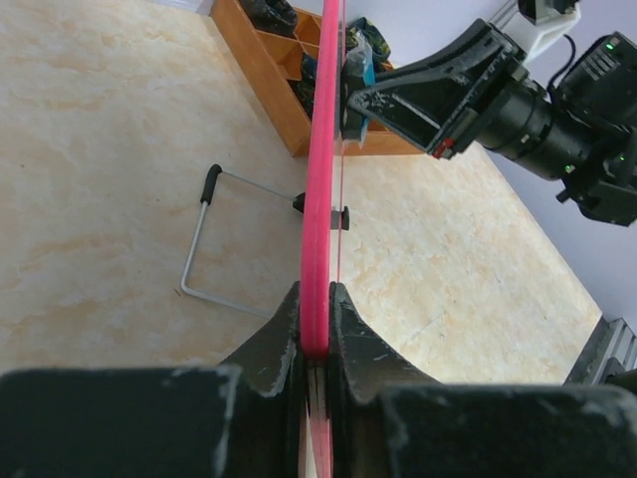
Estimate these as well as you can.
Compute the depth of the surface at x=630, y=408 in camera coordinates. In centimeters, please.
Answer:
3.8
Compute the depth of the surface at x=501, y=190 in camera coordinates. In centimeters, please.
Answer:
94.2
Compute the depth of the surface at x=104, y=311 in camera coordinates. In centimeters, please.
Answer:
30.7
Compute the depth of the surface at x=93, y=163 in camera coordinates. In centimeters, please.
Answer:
36.5
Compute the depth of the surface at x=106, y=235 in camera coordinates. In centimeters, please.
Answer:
33.9
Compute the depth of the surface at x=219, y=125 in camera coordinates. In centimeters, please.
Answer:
49.2
